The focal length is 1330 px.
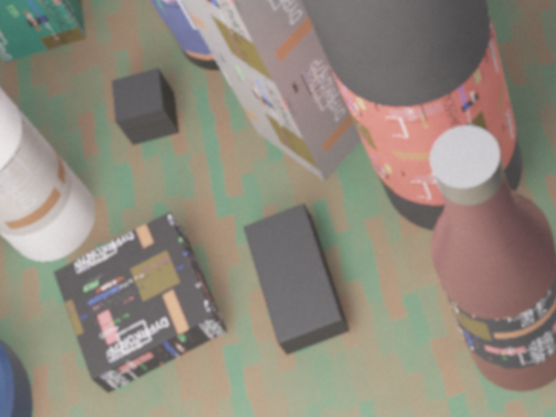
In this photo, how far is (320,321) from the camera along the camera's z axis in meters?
0.780

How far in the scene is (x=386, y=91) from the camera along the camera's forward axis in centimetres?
66.0

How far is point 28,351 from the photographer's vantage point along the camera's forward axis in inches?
33.43

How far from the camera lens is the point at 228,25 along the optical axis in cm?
70.8

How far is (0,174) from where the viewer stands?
777 mm

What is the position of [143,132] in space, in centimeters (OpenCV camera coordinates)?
(-8.9, -5.0, 88.4)

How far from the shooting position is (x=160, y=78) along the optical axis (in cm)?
87.4

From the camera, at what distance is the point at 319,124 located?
2.623ft

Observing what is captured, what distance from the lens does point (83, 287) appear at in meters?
0.825

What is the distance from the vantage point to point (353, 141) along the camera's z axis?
84.2 cm

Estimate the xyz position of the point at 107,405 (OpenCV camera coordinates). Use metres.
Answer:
(-0.103, 0.119, 0.819)

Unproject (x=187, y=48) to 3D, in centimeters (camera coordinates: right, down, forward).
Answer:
(-6.1, -10.7, 88.8)
